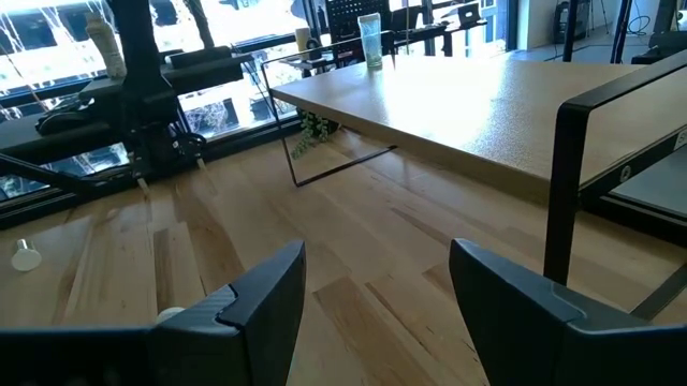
Robot, is the teal-green bottle at column 369, row 40 under 77 cm from your finger tips? Format: JSON -> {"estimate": true}
